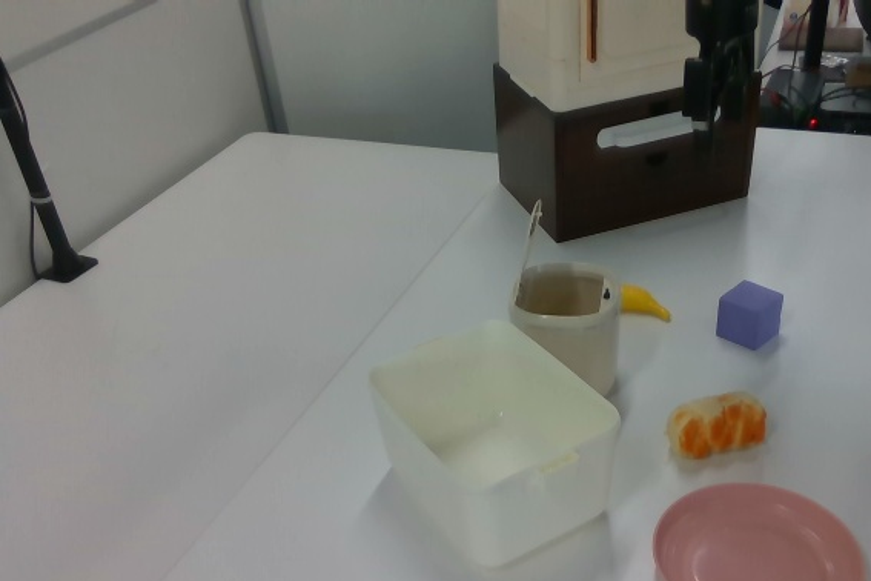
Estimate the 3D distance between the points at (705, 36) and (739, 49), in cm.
5.9
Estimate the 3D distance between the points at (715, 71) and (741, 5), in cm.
6.9
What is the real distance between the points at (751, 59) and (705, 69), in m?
0.138
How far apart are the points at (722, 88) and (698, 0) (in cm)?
9.3
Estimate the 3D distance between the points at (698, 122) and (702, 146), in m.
0.029
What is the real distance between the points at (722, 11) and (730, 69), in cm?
6.6
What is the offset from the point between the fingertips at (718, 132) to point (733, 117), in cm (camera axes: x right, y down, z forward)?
2.4, -2.5, 2.6
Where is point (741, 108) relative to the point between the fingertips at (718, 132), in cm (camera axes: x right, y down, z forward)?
3.0, -3.2, 1.5
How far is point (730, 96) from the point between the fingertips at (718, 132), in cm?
5.1
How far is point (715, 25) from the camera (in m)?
0.965
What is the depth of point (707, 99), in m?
0.980
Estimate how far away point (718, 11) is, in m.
0.955
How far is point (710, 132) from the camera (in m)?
1.020
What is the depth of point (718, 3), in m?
0.951
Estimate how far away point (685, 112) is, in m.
0.995
